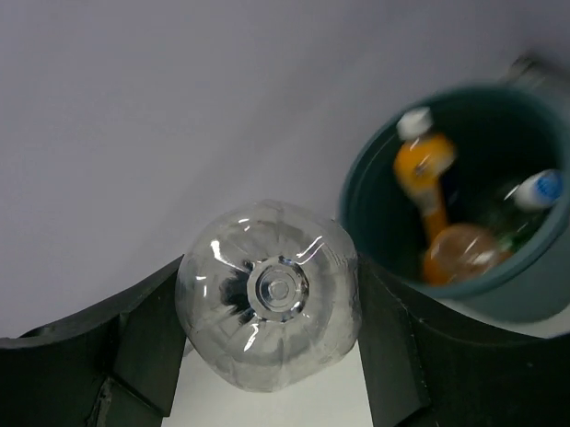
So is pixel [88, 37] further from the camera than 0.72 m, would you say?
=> No.
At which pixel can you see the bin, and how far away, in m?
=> [505, 304], 0.364 m
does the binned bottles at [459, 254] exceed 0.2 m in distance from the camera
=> Yes.
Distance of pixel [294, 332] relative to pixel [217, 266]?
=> 0.032 m.
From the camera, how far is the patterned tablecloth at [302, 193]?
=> Patterned tablecloth not visible.
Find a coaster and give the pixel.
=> No coaster visible.
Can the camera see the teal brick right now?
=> No.
